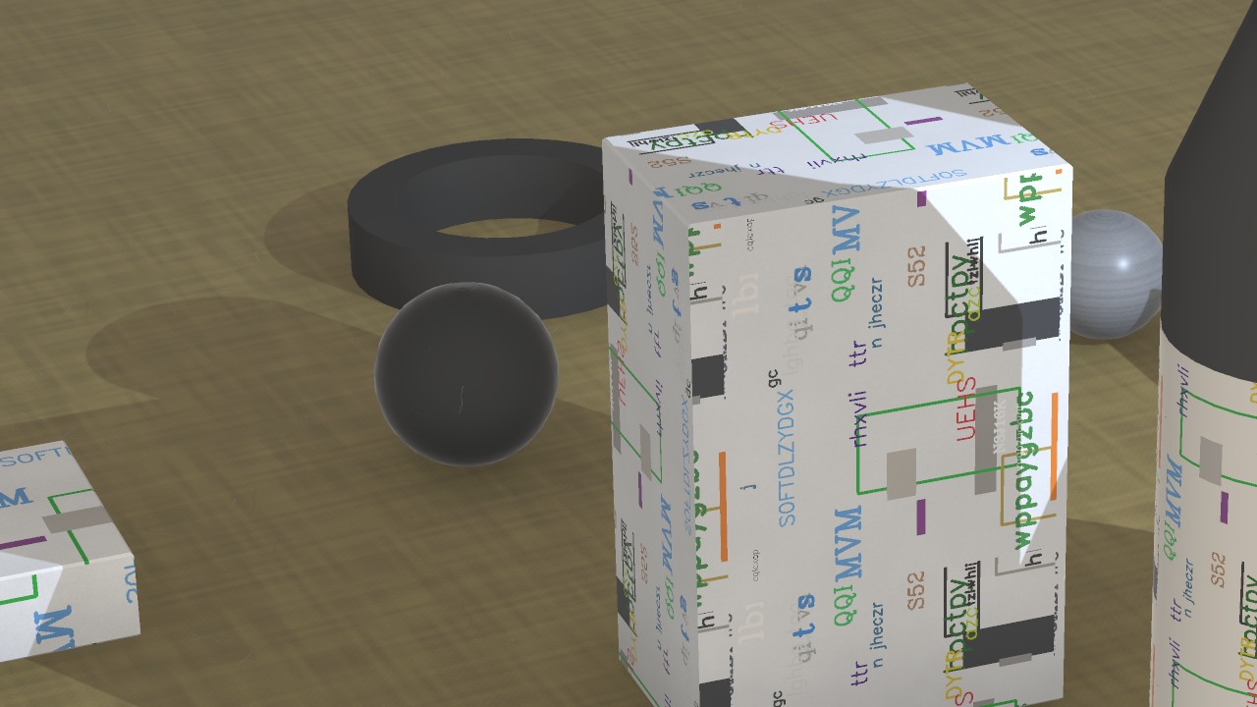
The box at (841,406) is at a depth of 40.5 in.
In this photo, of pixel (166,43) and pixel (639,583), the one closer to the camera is pixel (639,583).
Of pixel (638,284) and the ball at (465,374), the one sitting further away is the ball at (465,374).
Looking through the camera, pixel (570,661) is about 44.0 in away.
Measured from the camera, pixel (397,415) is 47.7 in away.
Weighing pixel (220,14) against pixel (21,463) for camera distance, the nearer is pixel (21,463).
